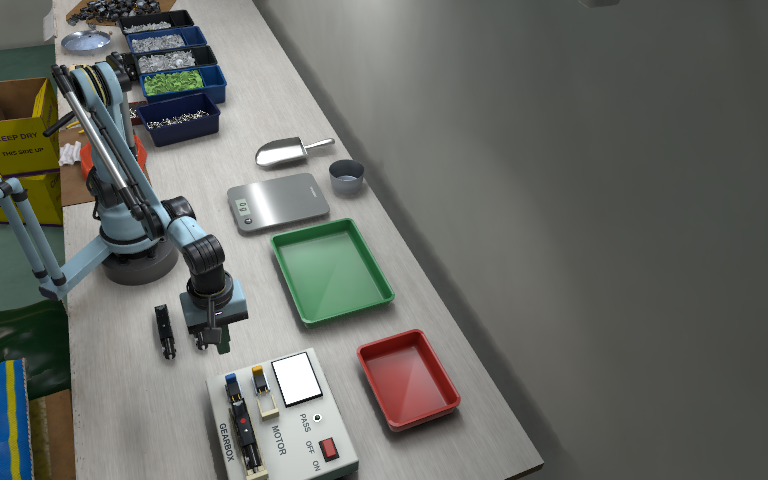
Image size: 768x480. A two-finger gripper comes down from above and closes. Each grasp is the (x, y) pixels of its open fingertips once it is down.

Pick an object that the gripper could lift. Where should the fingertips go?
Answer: [[154, 337], [178, 331]]

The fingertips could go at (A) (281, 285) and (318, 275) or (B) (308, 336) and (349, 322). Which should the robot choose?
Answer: A

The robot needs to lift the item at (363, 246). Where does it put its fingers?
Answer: [[280, 287], [315, 278]]

